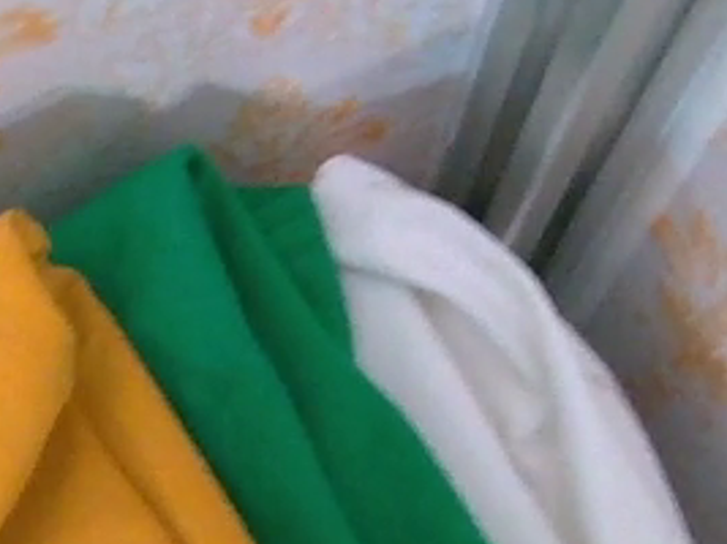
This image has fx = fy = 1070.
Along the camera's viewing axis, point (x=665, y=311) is 26.2 cm out.
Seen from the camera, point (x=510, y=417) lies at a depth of 22.3 cm.
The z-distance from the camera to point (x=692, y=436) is 26.7 cm.
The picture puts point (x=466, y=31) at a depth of 23.6 cm.
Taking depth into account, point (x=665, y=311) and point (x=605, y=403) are 3.8 cm apart.
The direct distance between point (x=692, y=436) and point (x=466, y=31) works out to 11.2 cm.
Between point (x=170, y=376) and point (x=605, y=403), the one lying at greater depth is point (x=605, y=403).
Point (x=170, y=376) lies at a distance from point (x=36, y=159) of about 5.3 cm.
